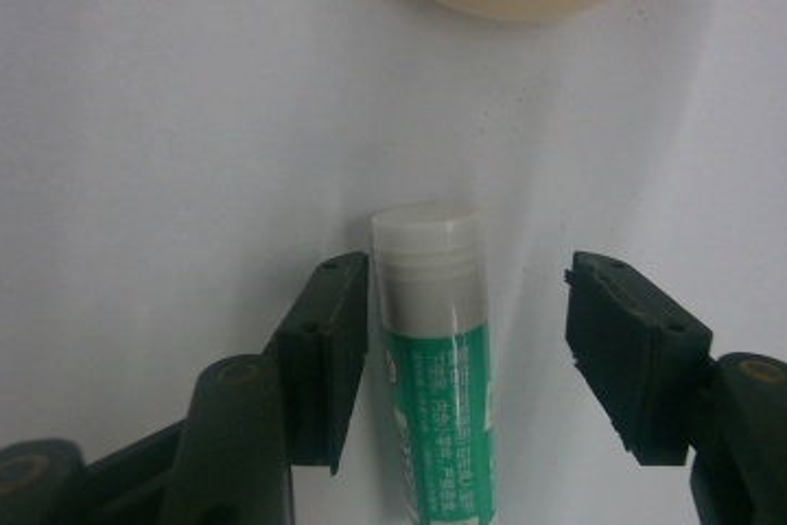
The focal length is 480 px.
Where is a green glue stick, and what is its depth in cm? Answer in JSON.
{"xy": [433, 362], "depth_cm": 10.6}
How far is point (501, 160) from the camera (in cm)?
12.8
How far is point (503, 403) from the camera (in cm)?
14.7
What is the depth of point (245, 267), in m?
0.109
